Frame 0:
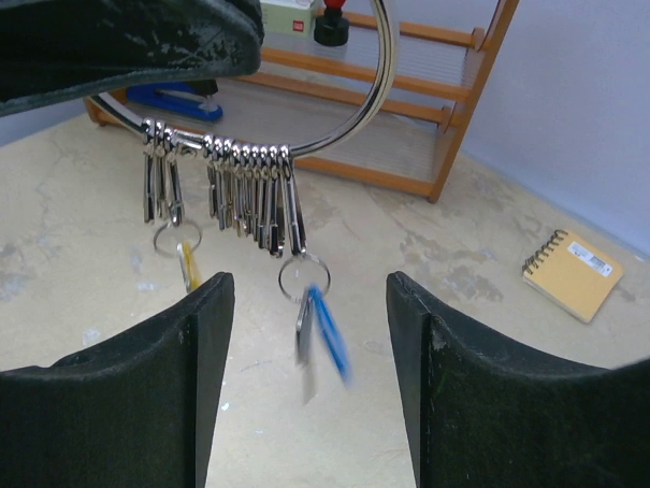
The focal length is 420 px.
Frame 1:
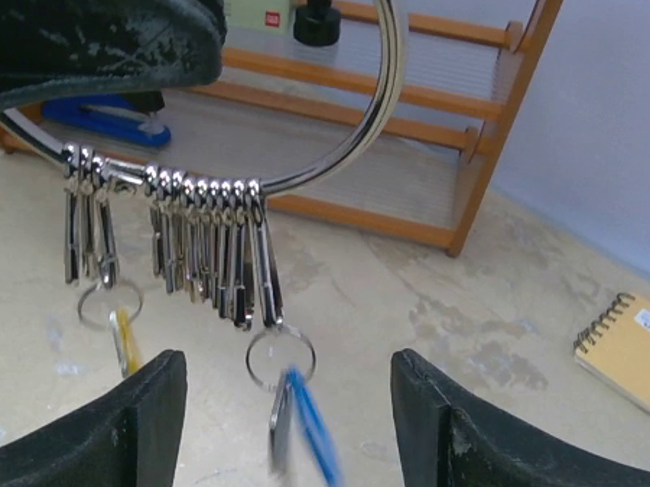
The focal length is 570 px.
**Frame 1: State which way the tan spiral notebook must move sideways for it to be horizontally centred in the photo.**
left

